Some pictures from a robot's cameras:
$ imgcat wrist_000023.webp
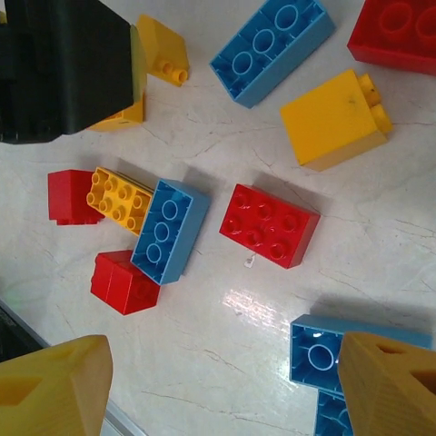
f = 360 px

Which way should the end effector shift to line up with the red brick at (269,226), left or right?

Right.

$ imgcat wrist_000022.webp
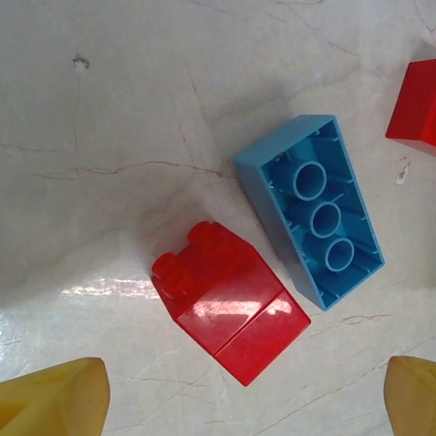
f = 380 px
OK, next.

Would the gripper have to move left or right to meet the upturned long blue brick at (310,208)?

Right.

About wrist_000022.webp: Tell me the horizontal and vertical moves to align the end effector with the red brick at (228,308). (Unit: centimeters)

Left 0.5 centimetres, up 0.2 centimetres.

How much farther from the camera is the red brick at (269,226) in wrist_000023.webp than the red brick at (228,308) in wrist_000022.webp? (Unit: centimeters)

8.3 centimetres.

